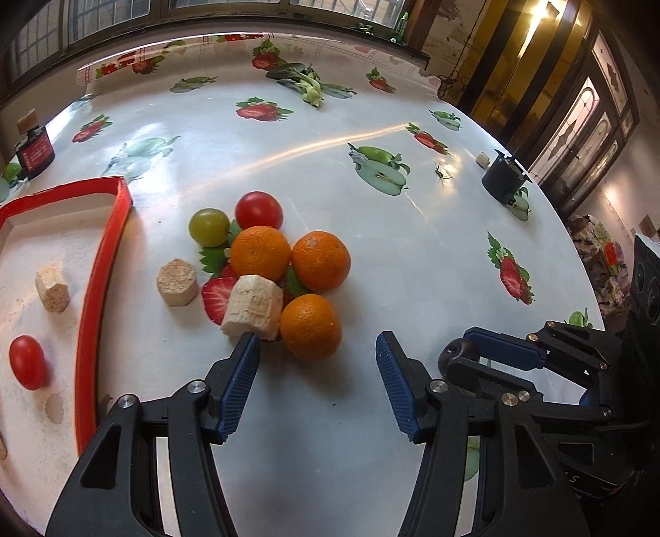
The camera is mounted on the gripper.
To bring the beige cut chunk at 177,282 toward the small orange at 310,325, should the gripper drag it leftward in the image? no
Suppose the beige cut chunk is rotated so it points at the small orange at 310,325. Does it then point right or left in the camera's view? right
